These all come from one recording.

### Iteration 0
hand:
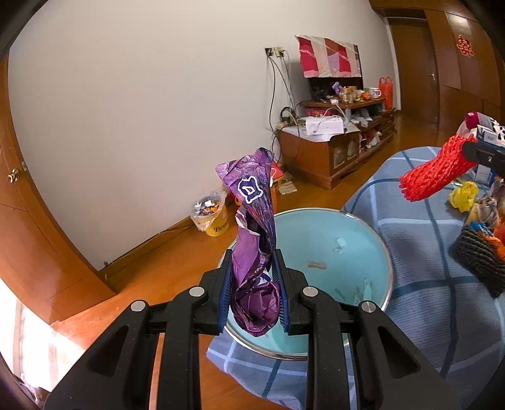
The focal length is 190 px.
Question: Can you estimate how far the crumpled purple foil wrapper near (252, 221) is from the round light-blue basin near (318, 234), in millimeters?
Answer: About 218 mm


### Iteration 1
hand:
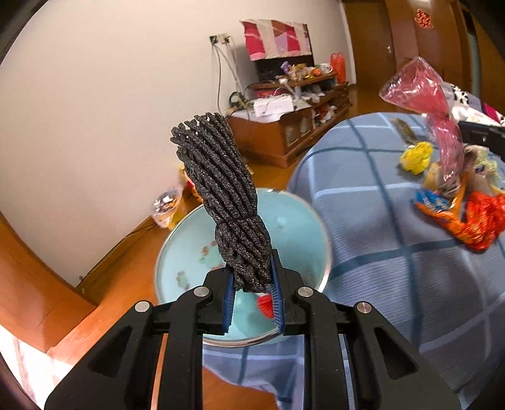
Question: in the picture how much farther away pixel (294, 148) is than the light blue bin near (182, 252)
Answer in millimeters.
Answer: About 1081 mm

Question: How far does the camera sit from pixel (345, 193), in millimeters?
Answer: About 234 mm

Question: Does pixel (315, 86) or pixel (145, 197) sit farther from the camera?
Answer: Pixel (315, 86)

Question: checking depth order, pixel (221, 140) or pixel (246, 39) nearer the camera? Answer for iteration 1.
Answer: Pixel (221, 140)

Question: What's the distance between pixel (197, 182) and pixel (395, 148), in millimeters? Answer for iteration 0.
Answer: About 2064 mm

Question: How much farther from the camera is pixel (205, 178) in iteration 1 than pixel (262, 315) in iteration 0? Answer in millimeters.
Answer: 24 mm

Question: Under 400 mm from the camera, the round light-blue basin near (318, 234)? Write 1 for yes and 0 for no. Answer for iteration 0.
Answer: 1

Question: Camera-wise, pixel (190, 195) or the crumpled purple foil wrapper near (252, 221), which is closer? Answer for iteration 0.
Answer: The crumpled purple foil wrapper near (252, 221)

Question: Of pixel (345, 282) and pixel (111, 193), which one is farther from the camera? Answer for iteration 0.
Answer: Pixel (111, 193)

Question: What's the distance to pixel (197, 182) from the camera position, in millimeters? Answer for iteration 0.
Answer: About 1287 mm

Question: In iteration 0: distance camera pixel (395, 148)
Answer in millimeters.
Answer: About 1674 mm

